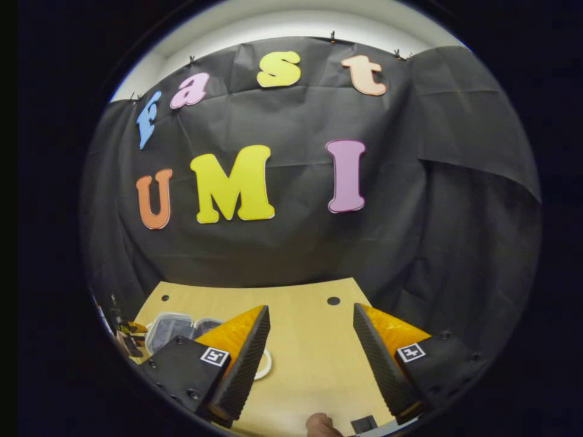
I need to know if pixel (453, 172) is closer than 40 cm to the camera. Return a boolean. false
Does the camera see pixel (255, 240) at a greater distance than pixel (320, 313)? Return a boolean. true
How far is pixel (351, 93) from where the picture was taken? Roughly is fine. It's 61 cm away.
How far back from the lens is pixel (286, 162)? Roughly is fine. Estimated at 68 cm.
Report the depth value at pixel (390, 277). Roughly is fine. About 89 cm from the camera.
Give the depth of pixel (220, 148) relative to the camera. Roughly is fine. Its depth is about 65 cm.
